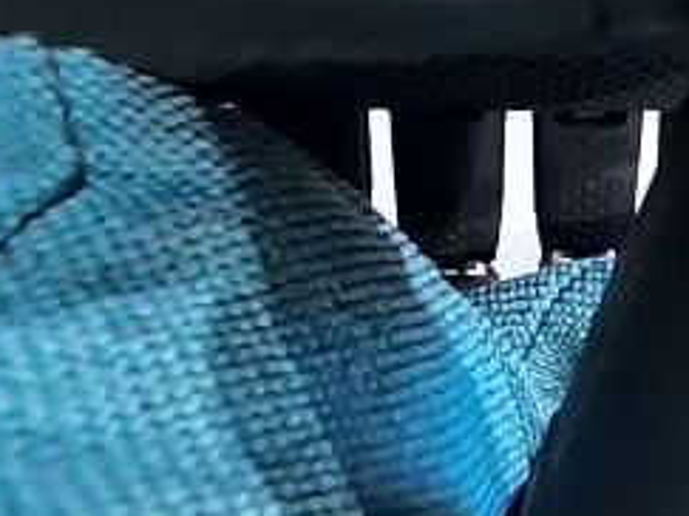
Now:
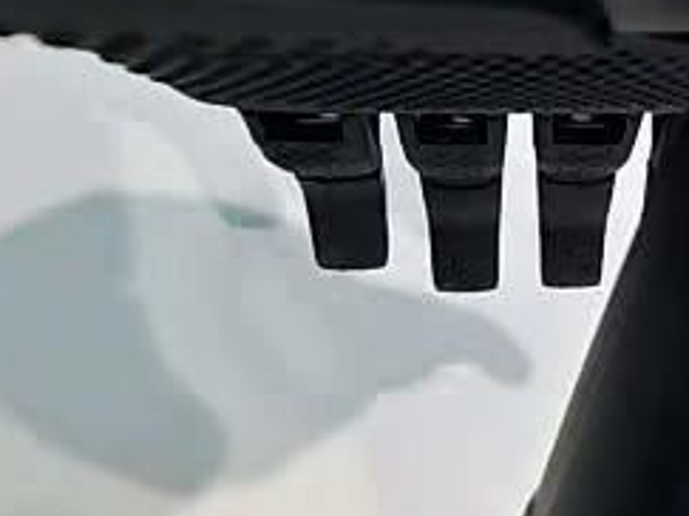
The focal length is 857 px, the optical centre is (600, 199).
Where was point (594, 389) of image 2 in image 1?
on the gripper
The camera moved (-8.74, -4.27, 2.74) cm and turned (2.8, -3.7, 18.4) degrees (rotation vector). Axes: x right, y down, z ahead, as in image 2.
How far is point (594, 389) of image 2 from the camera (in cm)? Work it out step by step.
Same point in image 1: it moves with the camera, so can't triangulate
Estimated depth ~ 7.8 cm
